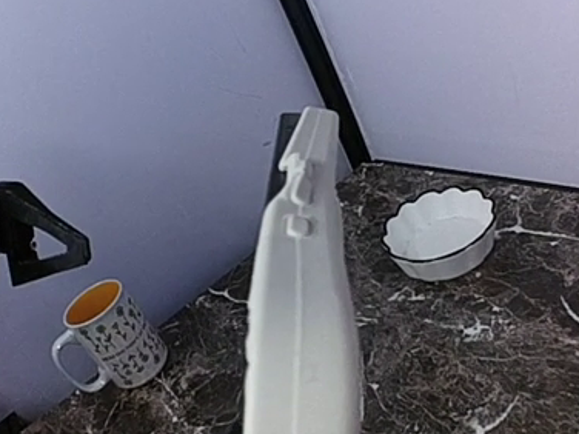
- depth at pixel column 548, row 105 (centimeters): 59.2
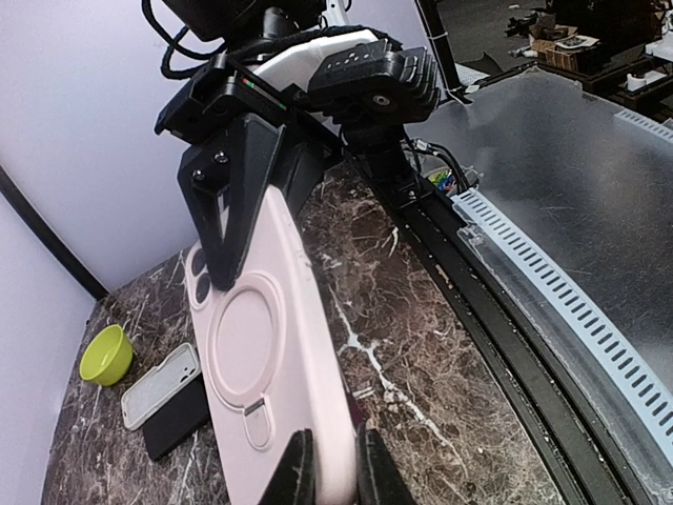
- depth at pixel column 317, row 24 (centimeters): 24.4
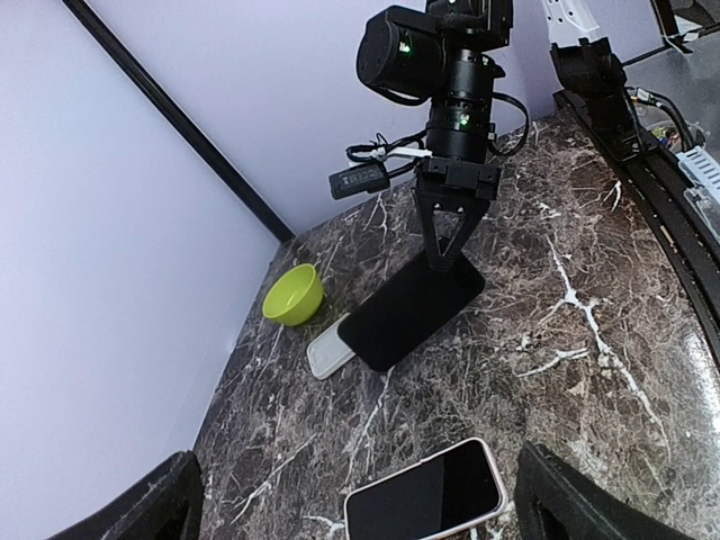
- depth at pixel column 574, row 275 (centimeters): 36.1
